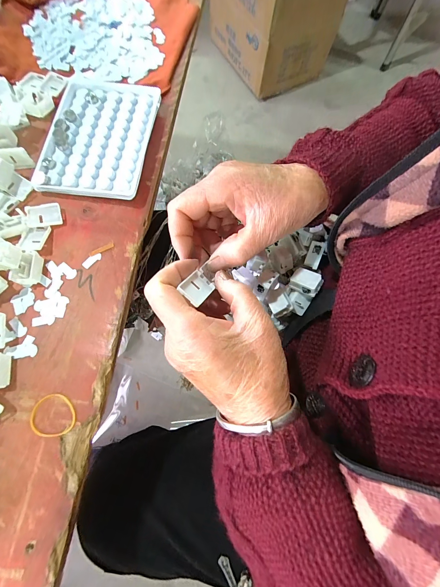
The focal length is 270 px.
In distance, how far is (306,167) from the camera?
0.197 meters

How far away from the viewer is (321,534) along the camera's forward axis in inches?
5.81

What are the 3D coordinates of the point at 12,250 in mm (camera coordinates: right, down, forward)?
(-160, -33, 206)

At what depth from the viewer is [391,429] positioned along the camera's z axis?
0.492 ft

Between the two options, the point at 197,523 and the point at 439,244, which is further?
the point at 197,523

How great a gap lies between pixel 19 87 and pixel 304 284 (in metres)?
0.345

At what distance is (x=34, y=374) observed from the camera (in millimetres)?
202

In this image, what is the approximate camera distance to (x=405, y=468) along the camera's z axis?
141 millimetres

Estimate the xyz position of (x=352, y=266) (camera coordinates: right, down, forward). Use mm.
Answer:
(101, -20, 202)

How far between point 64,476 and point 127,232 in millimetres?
189

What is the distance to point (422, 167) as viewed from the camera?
139mm

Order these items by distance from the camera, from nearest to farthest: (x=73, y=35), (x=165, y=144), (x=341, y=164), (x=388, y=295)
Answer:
(x=388, y=295)
(x=341, y=164)
(x=165, y=144)
(x=73, y=35)

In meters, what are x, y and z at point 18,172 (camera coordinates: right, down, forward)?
(-0.191, -0.115, 0.254)

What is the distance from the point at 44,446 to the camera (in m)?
0.187

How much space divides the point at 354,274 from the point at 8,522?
0.952 ft

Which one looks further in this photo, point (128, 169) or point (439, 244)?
point (128, 169)

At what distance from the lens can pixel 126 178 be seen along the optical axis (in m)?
0.244

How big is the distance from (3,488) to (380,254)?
302 millimetres

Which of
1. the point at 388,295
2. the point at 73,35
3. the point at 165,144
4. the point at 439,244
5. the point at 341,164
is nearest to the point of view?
the point at 439,244

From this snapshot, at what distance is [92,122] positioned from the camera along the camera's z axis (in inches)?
10.35

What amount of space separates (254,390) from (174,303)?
7.2cm

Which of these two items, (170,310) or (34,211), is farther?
(34,211)

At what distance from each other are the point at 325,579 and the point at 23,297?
10.90 inches
